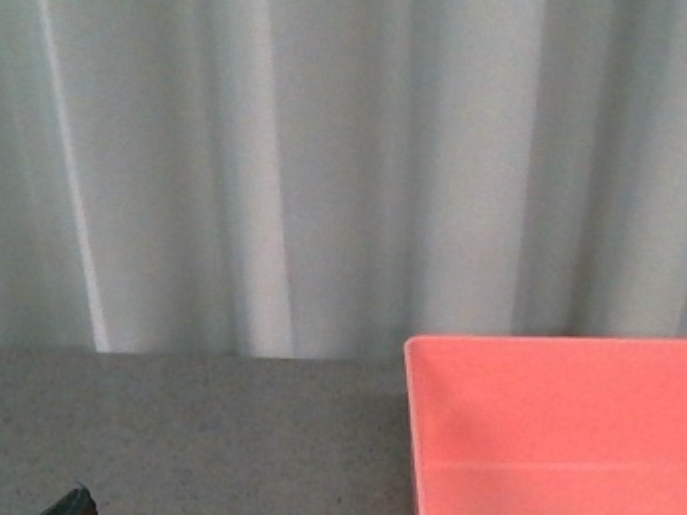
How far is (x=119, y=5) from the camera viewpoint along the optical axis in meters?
0.60

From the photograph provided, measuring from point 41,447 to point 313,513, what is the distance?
21.9 cm

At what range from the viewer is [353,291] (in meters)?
0.70

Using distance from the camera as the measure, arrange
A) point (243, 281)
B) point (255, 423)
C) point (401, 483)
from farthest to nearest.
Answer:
point (243, 281), point (255, 423), point (401, 483)

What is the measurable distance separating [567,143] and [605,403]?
0.697 feet

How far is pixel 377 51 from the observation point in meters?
0.61

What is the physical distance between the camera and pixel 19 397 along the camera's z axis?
64.9cm

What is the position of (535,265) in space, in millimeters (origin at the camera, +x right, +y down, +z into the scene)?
(163, 7, 677)

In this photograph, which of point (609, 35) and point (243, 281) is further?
point (243, 281)

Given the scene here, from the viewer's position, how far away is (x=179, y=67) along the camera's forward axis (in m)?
0.63

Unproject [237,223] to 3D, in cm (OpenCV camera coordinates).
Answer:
(-8.8, -2.7, 66.8)

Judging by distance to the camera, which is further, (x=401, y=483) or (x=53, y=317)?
(x=53, y=317)

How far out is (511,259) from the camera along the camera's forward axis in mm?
658

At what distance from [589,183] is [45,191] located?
451mm

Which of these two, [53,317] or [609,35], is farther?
[53,317]

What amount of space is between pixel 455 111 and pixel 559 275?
0.603 feet

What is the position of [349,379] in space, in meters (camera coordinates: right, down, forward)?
(0.005, 0.104, 0.669)

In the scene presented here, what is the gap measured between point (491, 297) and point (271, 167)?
215mm

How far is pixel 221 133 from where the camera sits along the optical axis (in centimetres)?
64.0

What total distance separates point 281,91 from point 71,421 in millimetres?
302

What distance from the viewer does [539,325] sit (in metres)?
0.71

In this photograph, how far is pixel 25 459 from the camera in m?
0.58

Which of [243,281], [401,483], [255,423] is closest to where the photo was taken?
[401,483]
